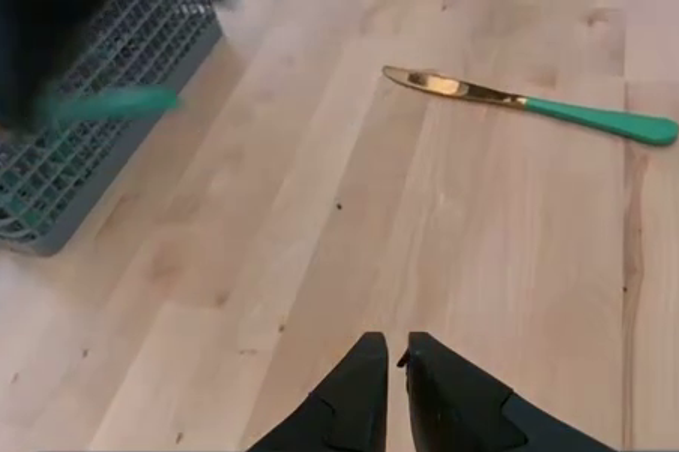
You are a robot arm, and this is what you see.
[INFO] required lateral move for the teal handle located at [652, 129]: right
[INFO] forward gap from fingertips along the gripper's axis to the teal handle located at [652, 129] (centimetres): 23.3
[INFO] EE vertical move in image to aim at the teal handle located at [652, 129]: up
